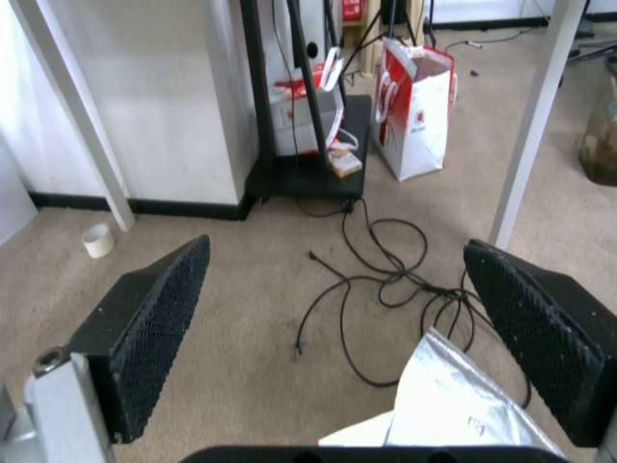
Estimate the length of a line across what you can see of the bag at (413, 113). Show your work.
True span ≈ 27.1 cm
Edge pixels: (374, 106), (447, 119)
Span in the image = √((447 - 374)² + (119 - 106)²) = 74 px
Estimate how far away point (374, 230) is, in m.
1.015
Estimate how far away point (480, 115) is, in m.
1.495
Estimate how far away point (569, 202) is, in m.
1.034
